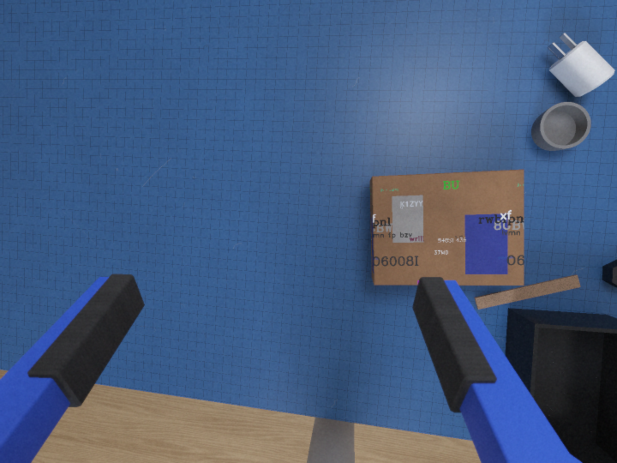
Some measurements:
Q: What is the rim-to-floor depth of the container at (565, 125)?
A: around 0.6in
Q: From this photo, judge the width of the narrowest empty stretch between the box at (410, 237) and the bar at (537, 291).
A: around 0.6in
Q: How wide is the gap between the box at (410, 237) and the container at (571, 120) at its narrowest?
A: around 1.7in
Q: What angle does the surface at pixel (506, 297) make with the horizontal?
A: around 0°
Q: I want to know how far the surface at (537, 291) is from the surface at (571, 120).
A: around 7.3in
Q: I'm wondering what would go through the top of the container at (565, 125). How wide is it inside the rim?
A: around 1.6in
